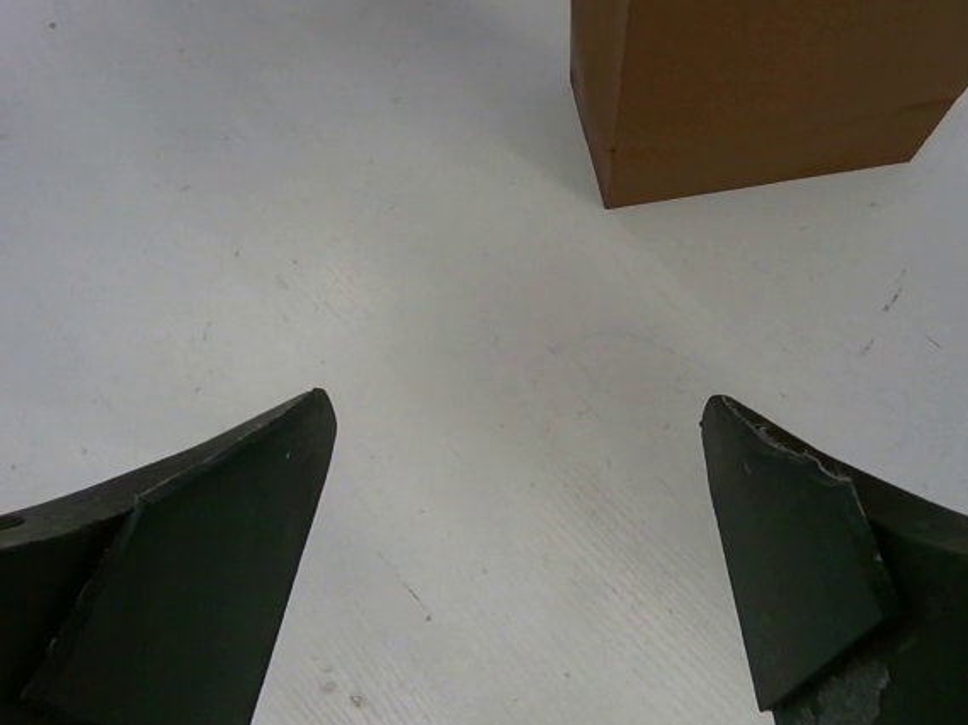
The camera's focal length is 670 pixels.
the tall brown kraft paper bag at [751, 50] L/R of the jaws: right
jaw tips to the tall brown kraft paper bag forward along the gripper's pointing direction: 23.2 centimetres
